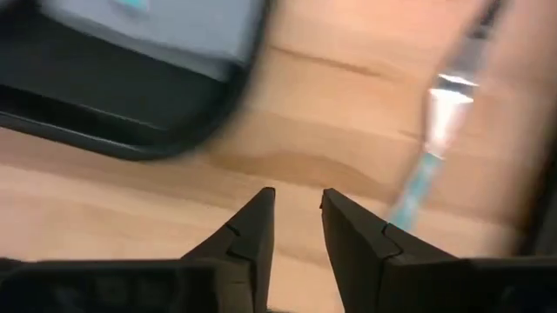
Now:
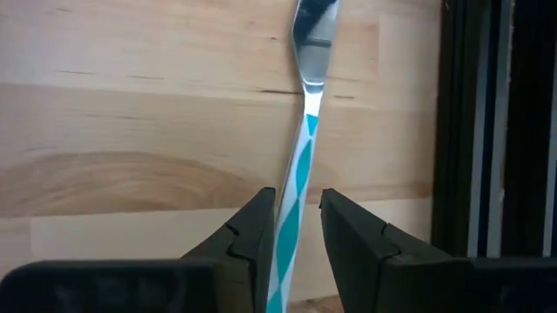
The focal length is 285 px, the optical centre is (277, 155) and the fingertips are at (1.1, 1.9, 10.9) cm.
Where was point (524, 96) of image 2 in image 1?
out of view
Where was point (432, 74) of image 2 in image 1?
[538, 137]
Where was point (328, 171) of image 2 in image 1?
[438, 192]
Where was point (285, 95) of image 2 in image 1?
[417, 138]
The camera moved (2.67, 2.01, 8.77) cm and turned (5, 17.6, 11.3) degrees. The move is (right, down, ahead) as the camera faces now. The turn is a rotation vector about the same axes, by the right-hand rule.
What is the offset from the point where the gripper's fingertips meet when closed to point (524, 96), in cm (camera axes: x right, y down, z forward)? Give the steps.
Match in image 1: out of view, so can't triangulate
Estimated depth ≈ 14.8 cm
Right of the camera ≈ 13.0 cm
Down from the camera ≈ -3.1 cm
From the fingertips = (right, down, depth) - fingertips = (13.0, -3.1, 14.8) - (1.1, 1.9, 10.9) = (11.9, -5.0, 3.9) cm
Between the fingers? no
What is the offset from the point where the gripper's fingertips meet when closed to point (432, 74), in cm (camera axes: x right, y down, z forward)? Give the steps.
Match in image 1: (538, 137)
Lens distortion: small
With the camera's turn undone = (538, 137) rotated by (-5, -17.6, -11.3) degrees = (404, 129)
Disparity in y = 129 - 74 = 55 px
Pixels from centre = 129 - 155 = -26 px
Depth = (focal length * move down - pixels from centre * move ahead) / disparity = (285 * 2.01 - (-26) * 8.77) / 55 = (572.85 - (-228.02)) / 55 = 800.87 / 55 = 14.6 cm
Right of the camera = (x - centre x) * depth / focal length = (432 - 277) * 14.6 / 285 = 7.9 cm
Down from the camera = (y - centre y) * depth / focal length = (74 - 155) * 14.6 / 285 = -4.1 cm
From the fingertips = (right, down, depth) - fingertips = (7.9, -4.1, 14.6) - (1.1, 1.9, 10.9) = (6.8, -6.0, 3.7) cm
Between the fingers? no
